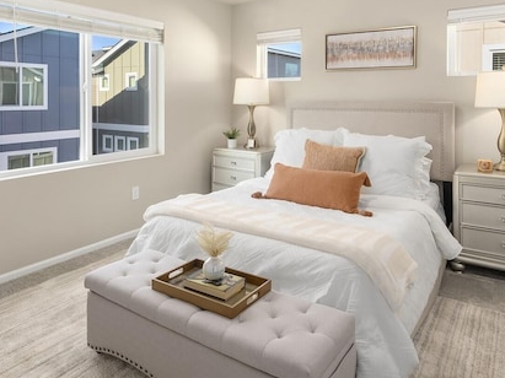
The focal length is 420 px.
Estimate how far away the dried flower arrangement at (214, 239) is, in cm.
188.4
